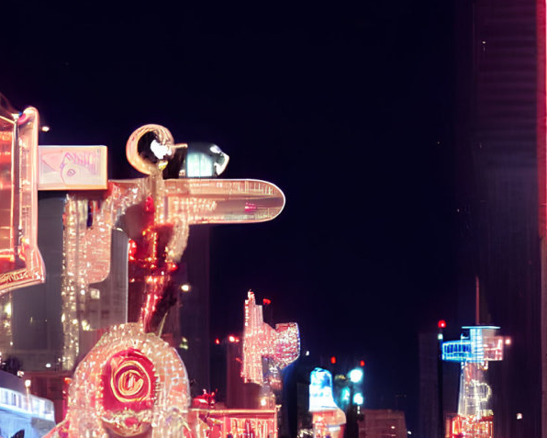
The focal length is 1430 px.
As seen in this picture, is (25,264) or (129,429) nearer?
(129,429)

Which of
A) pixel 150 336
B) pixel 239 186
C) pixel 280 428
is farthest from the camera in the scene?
pixel 239 186

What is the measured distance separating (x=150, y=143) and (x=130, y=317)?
8101 mm

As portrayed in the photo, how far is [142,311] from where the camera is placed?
203 feet

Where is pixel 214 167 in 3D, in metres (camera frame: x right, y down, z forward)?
(-3.07, -2.67, 74.61)

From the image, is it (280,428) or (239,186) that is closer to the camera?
(280,428)

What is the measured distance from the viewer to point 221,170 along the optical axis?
75.2 meters

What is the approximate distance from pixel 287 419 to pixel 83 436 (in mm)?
33483

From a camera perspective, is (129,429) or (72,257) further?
(72,257)

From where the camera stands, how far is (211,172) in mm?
74555

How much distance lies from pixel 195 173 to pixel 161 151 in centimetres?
806

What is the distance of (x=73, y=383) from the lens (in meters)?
60.2

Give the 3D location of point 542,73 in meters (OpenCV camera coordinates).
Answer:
(5.60, -3.04, 29.51)

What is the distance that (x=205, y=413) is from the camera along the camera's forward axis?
66777mm

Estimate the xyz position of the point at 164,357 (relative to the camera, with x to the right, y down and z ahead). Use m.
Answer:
(-4.55, 5.81, 60.02)

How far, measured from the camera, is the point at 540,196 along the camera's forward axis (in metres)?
29.6

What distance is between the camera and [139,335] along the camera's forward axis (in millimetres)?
59960

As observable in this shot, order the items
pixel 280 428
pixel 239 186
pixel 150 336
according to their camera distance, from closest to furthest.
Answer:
1. pixel 280 428
2. pixel 150 336
3. pixel 239 186

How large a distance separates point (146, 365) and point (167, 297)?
3.25 metres

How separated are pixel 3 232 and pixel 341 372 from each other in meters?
50.9

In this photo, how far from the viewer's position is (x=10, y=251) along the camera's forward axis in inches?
3027

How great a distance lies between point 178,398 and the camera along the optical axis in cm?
5996

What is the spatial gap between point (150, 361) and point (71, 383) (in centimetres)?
384
